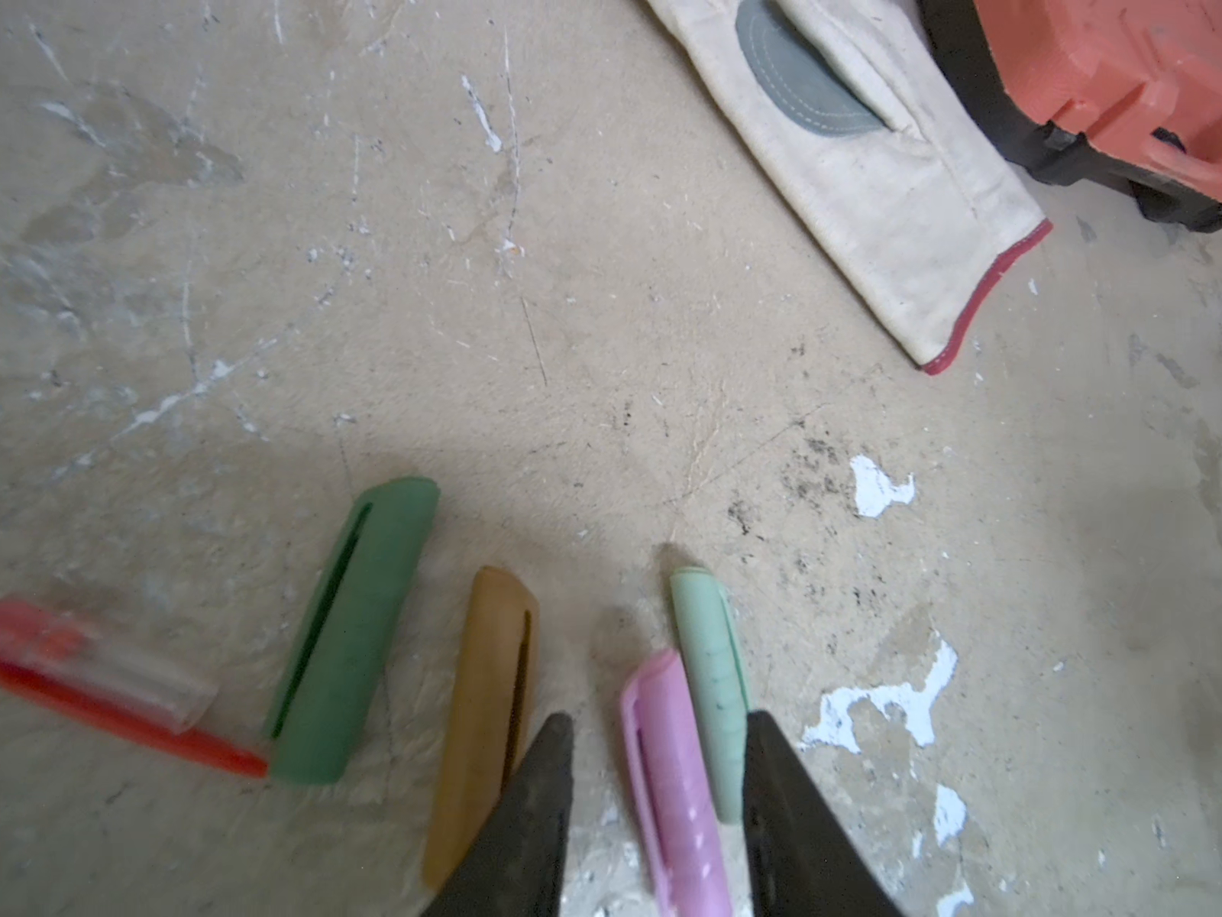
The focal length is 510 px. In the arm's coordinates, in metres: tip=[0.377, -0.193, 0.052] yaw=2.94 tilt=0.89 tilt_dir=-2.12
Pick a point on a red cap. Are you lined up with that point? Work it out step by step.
Red cap: pixel (87, 682)
Going straight down, the gripper lands at: (600, 721)
Offset right in the image ≈ -0.097 m
Offset up in the image ≈ 0.011 m
Image right, in the arm's axes = (cos(yaw), sin(yaw)) = (cos(2.94), sin(2.94)) = (-0.980, 0.200)
Image up, in the arm's axes = (-sin(yaw), cos(yaw)) = (-0.200, -0.980)
Move = offset right * image right + offset up * image up = -0.097 * (-0.980, 0.200) + 0.011 * (-0.200, -0.980) = (0.093, -0.030) m
New position = tip + move = (0.377, -0.193) + (0.093, -0.030) = (0.470, -0.223) m
Distance to move = sqrt(0.093^2 + (-0.030)^2) = 0.098 m
Lined up (within 0.02 m)? 0.098 >= 0.02, so no
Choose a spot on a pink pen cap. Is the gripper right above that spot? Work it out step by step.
Pink pen cap: pixel (671, 785)
Going straight down, the gripper lands at: (600, 721)
Offset right in the image ≈ 0.015 m
Offset up in the image ≈ -0.012 m
Image right, in the arm's axes = (cos(yaw), sin(yaw)) = (cos(2.94), sin(2.94)) = (-0.980, 0.200)
Image up, in the arm's axes = (-sin(yaw), cos(yaw)) = (-0.200, -0.980)
Move = offset right * image right + offset up * image up = 0.015 * (-0.980, 0.200) + (-0.012) * (-0.200, -0.980) = (-0.012, 0.015) m
New position = tip + move = (0.377, -0.193) + (-0.012, 0.015) = (0.365, -0.178) m
Distance to move = sqrt((-0.012)^2 + 0.015^2) = 0.019 m
Lined up (within 0.02 m)? 0.019 < 0.02, so yes
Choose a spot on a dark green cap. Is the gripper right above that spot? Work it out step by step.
Dark green cap: pixel (350, 628)
Going straight down, the gripper lands at: (600, 721)
Offset right in the image ≈ -0.057 m
Offset up in the image ≈ 0.019 m
Image right, in the arm's axes = (cos(yaw), sin(yaw)) = (cos(2.94), sin(2.94)) = (-0.980, 0.200)
Image up, in the arm's axes = (-sin(yaw), cos(yaw)) = (-0.200, -0.980)
Move = offset right * image right + offset up * image up = -0.057 * (-0.980, 0.200) + 0.019 * (-0.200, -0.980) = (0.052, -0.030) m
New position = tip + move = (0.377, -0.193) + (0.052, -0.030) = (0.429, -0.223) m
Distance to move = sqrt(0.052^2 + (-0.030)^2) = 0.060 m
Lined up (within 0.02 m)? 0.060 >= 0.02, so no
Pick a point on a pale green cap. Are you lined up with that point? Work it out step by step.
Pale green cap: pixel (709, 674)
Going straight down, the gripper lands at: (600, 721)
Offset right in the image ≈ 0.025 m
Offset up in the image ≈ 0.010 m
Image right, in the arm's axes = (cos(yaw), sin(yaw)) = (cos(2.94), sin(2.94)) = (-0.980, 0.200)
Image up, in the arm's axes = (-sin(yaw), cos(yaw)) = (-0.200, -0.980)
Move = offset right * image right + offset up * image up = 0.025 * (-0.980, 0.200) + 0.010 * (-0.200, -0.980) = (-0.027, -0.005) m
New position = tip + move = (0.377, -0.193) + (-0.027, -0.005) = (0.350, -0.198) m
Distance to move = sqrt((-0.027)^2 + (-0.005)^2) = 0.027 m
Lined up (within 0.02 m)? 0.027 >= 0.02, so no
